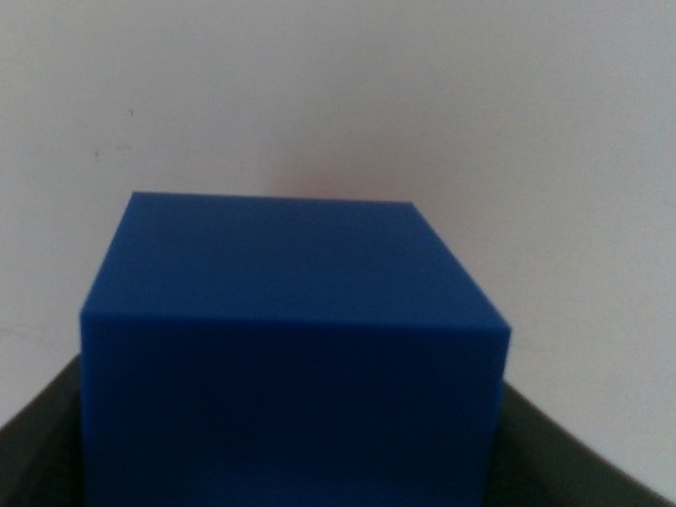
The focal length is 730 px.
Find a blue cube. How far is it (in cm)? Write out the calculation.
Position in the image: (297, 334)
Edges: (83, 349), (506, 349)
Size in the image = 506 - 83 = 423 px
Real size ≈ 5.5 cm
Distance = focal length * real size / size in the image = 730 * 5.5 / 423 = 9.5 cm
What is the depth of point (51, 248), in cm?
25.5
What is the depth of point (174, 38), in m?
0.245
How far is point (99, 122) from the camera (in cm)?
25.0
